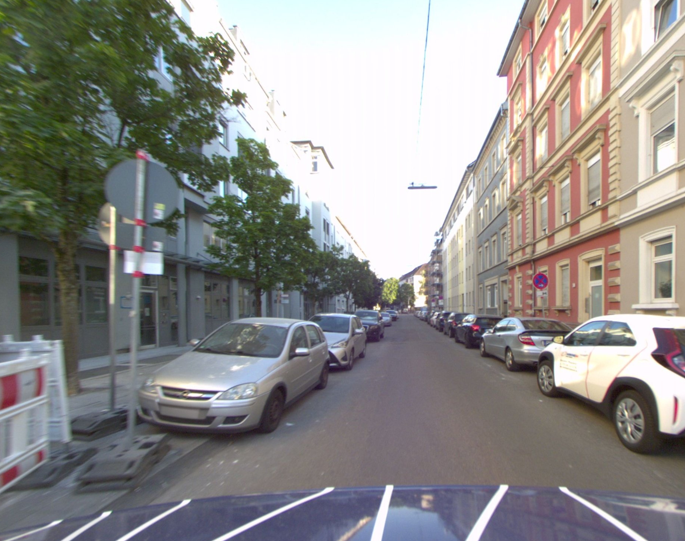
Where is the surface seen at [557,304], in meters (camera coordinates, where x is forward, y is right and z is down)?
(14.15, 9.81, 1.50)

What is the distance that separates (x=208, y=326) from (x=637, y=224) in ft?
59.5

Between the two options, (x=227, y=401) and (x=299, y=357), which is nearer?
(x=227, y=401)

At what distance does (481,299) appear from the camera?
98.8 ft

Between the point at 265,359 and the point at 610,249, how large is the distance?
11.6 m

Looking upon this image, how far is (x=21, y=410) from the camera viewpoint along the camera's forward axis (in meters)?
3.12

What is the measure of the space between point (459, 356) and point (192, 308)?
12161 millimetres

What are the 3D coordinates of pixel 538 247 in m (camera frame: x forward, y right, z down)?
(16.53, 10.16, -1.22)

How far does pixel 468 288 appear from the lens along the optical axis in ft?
116

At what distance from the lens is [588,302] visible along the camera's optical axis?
11.8 metres

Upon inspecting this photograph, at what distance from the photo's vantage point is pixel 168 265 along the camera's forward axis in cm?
1519

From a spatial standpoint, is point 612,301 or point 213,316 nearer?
point 612,301

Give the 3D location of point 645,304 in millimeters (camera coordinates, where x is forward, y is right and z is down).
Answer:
(8573, 8753, 916)

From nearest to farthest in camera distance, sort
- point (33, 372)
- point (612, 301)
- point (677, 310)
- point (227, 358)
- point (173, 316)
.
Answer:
1. point (33, 372)
2. point (227, 358)
3. point (677, 310)
4. point (612, 301)
5. point (173, 316)

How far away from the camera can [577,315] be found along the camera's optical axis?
1232 centimetres

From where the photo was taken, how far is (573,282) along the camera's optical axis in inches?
502

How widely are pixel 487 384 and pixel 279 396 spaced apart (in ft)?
15.5

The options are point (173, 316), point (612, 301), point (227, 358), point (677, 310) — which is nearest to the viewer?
point (227, 358)

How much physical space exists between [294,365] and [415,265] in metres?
40.5

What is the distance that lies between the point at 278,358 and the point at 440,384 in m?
3.87

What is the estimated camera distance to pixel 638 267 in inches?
355

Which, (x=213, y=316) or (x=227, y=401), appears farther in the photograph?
(x=213, y=316)

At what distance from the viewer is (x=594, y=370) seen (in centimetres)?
385
